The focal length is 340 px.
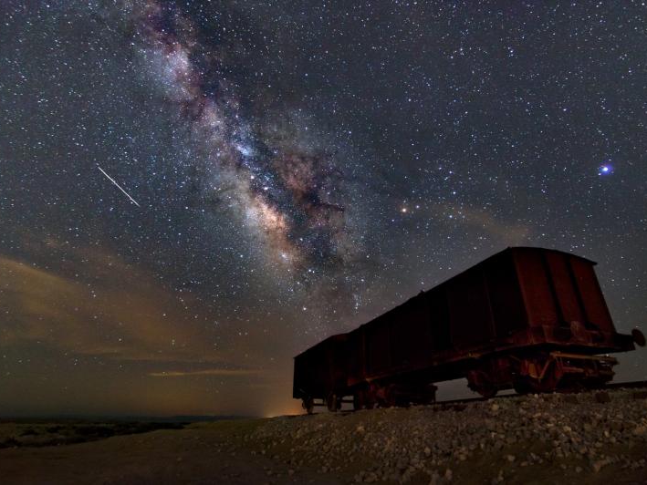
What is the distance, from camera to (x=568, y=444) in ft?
13.2

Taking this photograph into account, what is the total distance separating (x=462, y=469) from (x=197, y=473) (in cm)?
567

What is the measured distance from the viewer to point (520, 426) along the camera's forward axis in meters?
5.08

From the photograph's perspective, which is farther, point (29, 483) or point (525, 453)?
point (29, 483)

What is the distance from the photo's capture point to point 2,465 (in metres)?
8.80

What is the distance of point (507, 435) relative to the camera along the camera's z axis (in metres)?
4.95

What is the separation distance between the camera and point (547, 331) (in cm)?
769

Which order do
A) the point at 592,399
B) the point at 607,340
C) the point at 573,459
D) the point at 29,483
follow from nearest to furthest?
the point at 573,459
the point at 592,399
the point at 29,483
the point at 607,340

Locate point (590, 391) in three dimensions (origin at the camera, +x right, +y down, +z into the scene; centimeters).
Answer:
(482, 269, 587)

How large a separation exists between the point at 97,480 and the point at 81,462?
2645mm

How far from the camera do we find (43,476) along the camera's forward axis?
7730 mm

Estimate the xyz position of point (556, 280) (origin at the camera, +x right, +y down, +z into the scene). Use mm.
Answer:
(6270, 1032, 8806)

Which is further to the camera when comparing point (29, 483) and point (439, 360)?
point (439, 360)

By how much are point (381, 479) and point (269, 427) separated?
7769 mm

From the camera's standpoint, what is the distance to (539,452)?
4.19 m

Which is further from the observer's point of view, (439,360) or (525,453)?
(439,360)

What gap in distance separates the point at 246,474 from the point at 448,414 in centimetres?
443

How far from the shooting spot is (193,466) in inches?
314

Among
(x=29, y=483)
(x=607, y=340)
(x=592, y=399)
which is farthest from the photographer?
(x=607, y=340)

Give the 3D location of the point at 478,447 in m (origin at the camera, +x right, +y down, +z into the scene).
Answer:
(2.39, 3.14, 5.06)

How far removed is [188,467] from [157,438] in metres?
5.15

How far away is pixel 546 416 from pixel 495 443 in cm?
93

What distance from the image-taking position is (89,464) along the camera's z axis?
8824 mm
